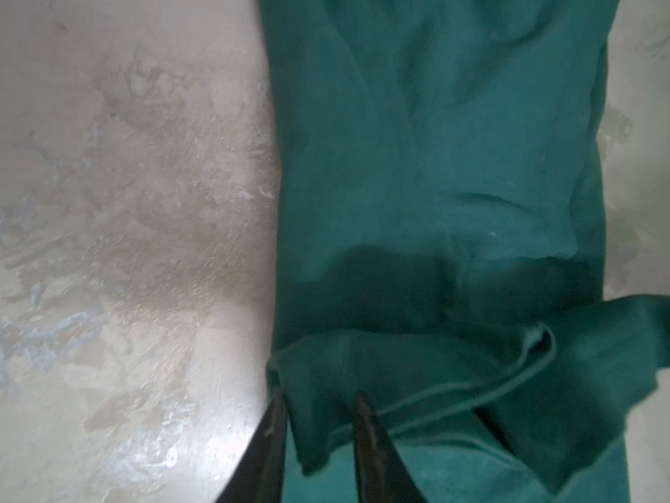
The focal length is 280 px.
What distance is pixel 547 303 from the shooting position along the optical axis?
183mm

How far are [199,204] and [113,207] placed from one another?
38 millimetres

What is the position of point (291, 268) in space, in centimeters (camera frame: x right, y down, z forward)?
(-2.2, 0.8, 13.6)

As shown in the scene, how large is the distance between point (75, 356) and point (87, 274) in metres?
0.04

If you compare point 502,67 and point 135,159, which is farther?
point 502,67

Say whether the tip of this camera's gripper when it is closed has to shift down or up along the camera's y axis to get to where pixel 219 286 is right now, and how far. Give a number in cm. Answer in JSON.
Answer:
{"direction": "up", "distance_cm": 3.2}

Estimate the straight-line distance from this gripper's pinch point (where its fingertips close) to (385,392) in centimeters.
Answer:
2.6

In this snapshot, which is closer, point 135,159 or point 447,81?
point 135,159

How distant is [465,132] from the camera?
6.18 inches

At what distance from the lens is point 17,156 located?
11.5 cm

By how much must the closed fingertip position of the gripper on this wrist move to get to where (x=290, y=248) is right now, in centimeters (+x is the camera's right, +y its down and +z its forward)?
(-1.6, -5.0, 4.1)

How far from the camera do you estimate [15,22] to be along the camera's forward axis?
0.371 feet

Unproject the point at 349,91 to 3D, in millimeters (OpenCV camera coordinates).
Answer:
(7, -75, 139)

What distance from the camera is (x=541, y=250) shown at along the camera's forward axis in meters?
0.18

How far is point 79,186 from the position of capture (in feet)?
0.40

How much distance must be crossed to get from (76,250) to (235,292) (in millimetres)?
73

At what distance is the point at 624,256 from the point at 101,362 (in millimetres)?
344

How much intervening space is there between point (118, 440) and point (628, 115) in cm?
38.1

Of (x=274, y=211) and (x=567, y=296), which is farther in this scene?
(x=567, y=296)

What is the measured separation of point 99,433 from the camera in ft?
0.42

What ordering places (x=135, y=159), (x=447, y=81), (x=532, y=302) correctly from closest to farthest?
(x=135, y=159), (x=447, y=81), (x=532, y=302)

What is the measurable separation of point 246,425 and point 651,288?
0.31 metres

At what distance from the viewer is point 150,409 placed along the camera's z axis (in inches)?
5.26

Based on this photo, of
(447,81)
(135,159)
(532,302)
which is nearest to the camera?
(135,159)

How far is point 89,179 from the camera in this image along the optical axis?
0.12 m

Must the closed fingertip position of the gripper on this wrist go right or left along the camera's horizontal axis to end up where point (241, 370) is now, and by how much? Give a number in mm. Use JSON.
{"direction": "left", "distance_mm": 43}

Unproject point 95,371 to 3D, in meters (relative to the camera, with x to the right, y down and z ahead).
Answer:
(-0.112, 0.052, 0.126)
